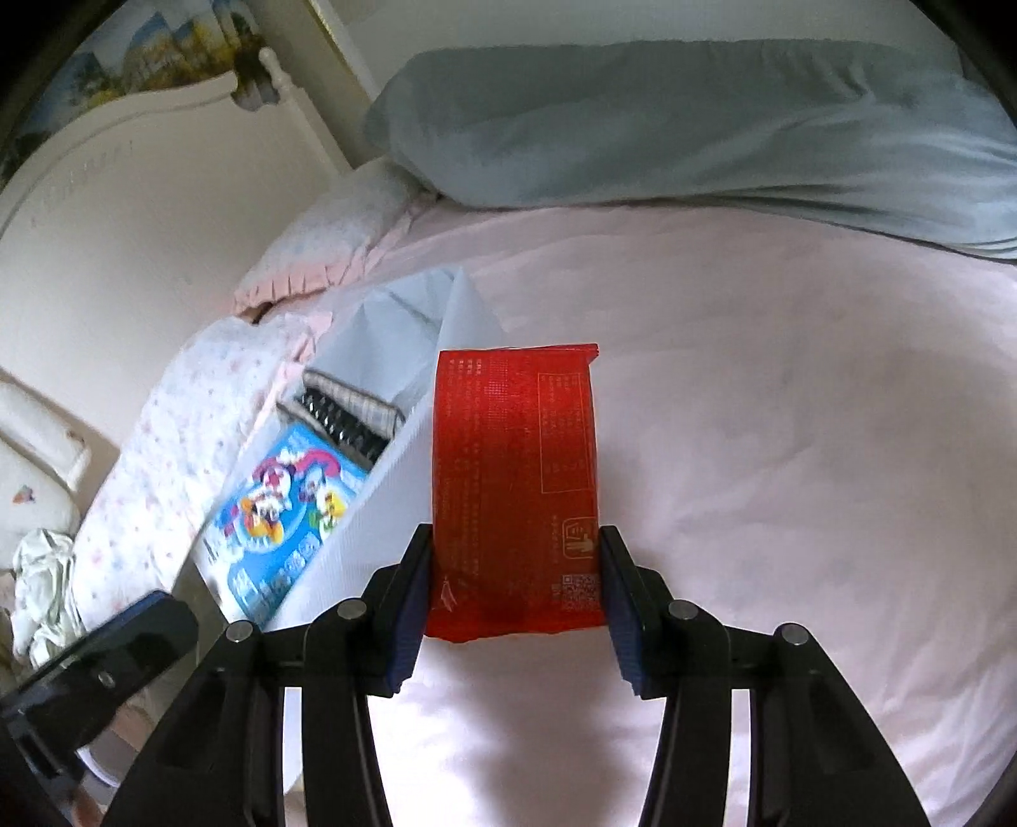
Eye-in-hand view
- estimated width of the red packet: 5.2cm.
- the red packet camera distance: 11.8cm.
